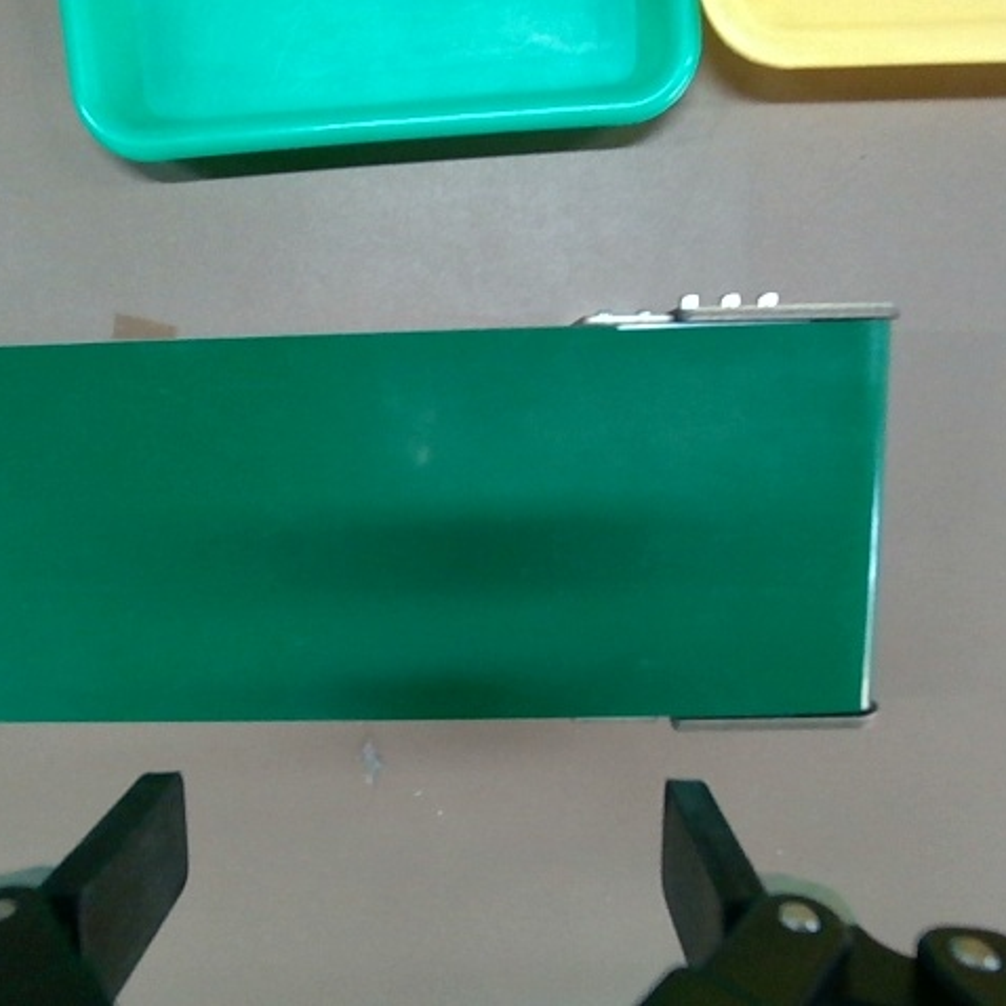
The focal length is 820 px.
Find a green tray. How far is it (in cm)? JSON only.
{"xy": [377, 68], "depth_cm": 34.3}
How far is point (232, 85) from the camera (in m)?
0.347
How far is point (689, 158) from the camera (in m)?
0.345
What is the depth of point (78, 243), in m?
0.363
